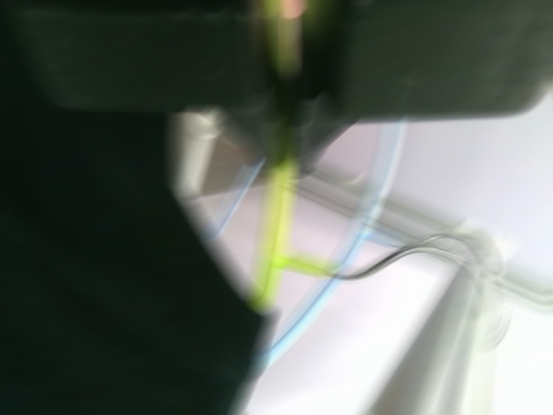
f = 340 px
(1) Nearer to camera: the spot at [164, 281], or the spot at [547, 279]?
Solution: spot at [164, 281]
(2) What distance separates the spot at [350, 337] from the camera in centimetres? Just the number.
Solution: 49.3
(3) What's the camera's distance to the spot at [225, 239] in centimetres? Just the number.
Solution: 66.1
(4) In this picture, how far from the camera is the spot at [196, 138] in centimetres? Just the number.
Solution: 70.2
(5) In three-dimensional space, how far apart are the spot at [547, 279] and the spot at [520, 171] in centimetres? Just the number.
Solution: 22.8
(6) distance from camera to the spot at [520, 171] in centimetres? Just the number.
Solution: 67.8
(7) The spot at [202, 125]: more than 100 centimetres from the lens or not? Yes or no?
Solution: no
